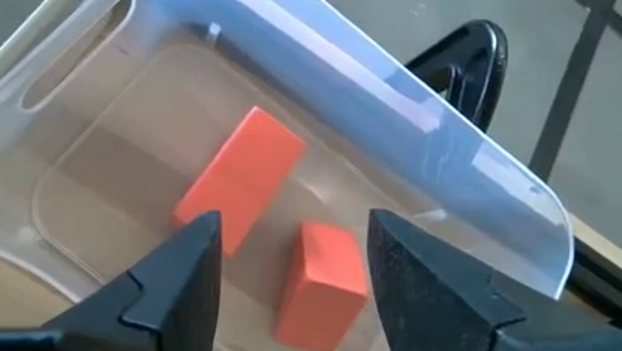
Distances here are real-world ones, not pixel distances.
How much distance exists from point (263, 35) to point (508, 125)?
136.6 centimetres

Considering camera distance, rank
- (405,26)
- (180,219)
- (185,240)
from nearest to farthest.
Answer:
1. (185,240)
2. (180,219)
3. (405,26)

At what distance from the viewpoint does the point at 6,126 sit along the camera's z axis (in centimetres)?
15.0

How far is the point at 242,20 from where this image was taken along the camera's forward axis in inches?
8.30

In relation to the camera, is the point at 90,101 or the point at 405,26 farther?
the point at 405,26

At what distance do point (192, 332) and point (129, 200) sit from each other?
6.00 inches

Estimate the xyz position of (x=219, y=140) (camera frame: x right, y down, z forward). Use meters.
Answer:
(-0.045, -0.017, 0.234)

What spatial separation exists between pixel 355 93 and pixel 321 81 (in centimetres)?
1.9

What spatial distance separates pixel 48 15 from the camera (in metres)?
0.14

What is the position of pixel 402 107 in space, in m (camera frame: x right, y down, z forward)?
(0.038, -0.029, 0.211)

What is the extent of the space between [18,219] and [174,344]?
0.554 feet

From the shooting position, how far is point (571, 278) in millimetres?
283

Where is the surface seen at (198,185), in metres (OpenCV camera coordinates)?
(-0.046, 0.004, 0.196)

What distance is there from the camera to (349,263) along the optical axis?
0.23m

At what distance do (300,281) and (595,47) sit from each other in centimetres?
177.4

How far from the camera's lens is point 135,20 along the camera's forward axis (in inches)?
8.98

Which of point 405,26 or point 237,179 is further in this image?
point 405,26

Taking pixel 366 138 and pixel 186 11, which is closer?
pixel 186 11

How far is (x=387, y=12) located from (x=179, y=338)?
54.66 inches

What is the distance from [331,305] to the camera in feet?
0.70

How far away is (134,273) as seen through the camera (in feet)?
0.24

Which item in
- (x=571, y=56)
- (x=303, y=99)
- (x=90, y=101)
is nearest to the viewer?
(x=90, y=101)

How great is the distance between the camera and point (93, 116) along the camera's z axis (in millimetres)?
214
